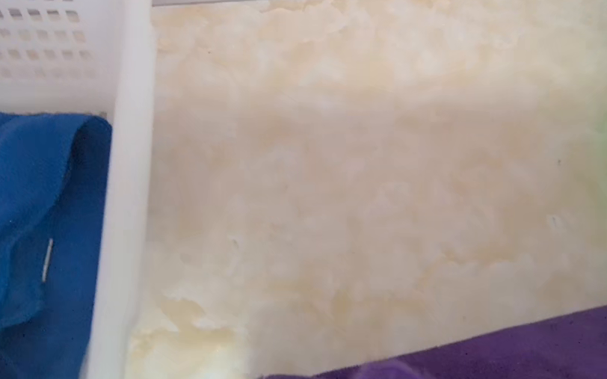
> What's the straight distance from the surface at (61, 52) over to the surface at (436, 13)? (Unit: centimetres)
Somewhere around 28.5 cm.
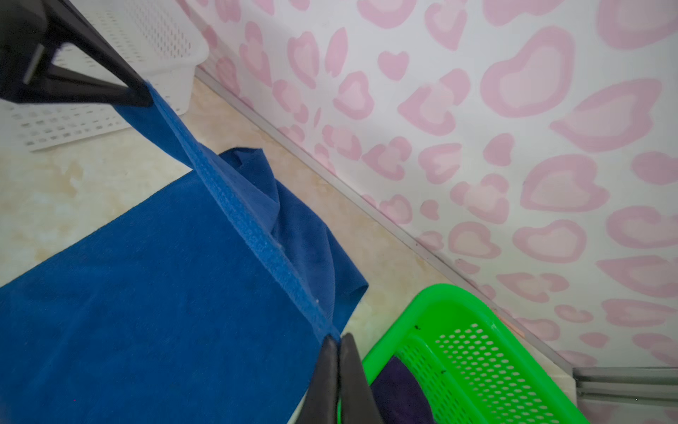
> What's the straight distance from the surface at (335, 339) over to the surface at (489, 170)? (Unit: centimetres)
Somewhere around 29.3 cm.
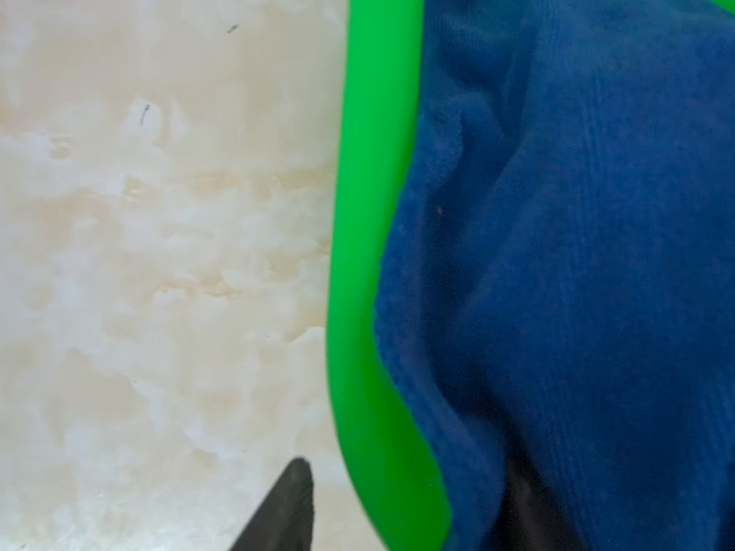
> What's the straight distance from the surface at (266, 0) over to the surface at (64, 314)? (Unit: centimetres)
Somewhere around 14.0 cm.
